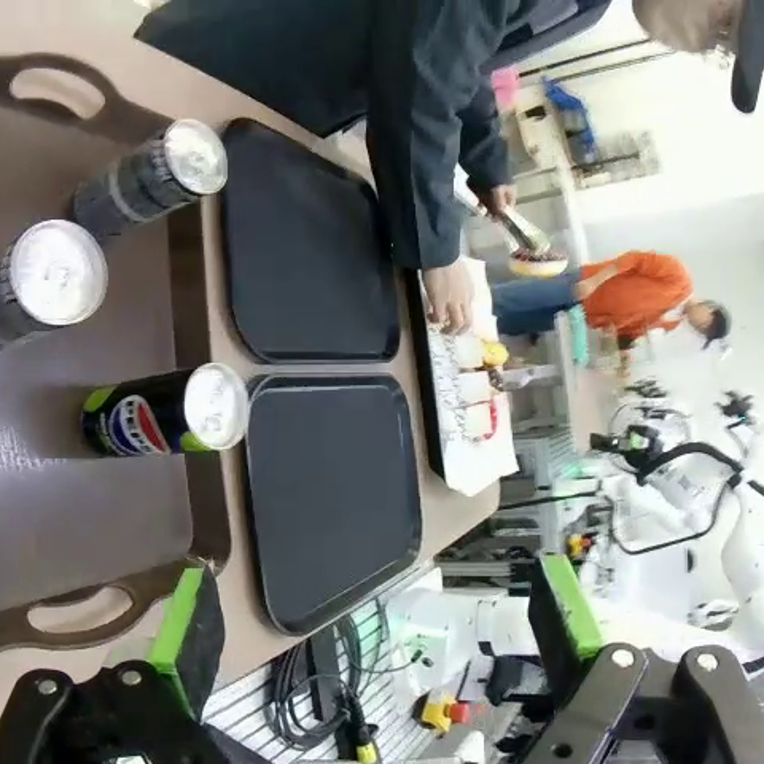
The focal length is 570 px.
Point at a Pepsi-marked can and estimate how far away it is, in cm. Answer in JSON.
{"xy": [193, 409], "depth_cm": 31.3}
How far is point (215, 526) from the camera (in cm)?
45.9
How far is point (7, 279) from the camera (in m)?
0.221
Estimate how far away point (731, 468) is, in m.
1.019
